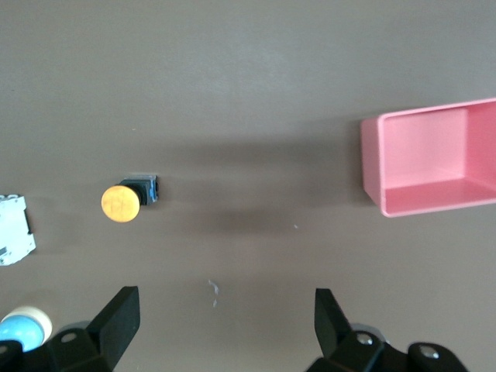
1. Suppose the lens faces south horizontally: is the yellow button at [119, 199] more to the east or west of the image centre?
east
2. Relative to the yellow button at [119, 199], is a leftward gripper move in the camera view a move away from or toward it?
toward
